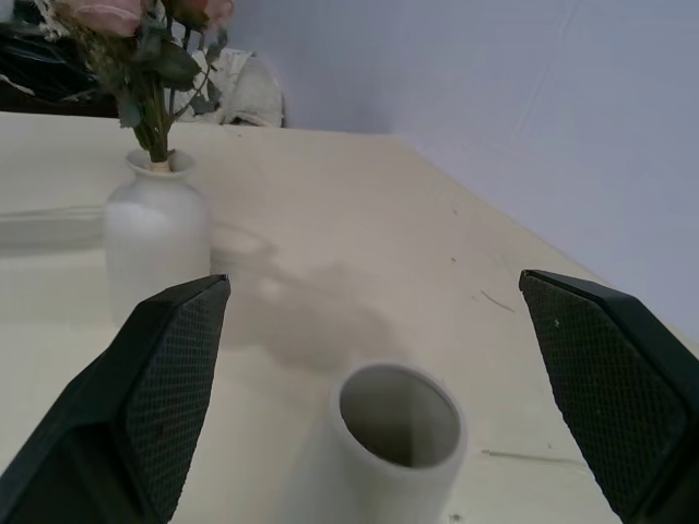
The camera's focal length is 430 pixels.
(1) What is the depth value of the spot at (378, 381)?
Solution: About 185mm.
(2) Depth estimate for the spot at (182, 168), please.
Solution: About 303mm.
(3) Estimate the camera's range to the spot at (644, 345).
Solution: About 65mm.
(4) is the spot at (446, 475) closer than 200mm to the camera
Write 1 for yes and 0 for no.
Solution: 1
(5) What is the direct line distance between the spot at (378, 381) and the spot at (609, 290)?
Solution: About 121mm.
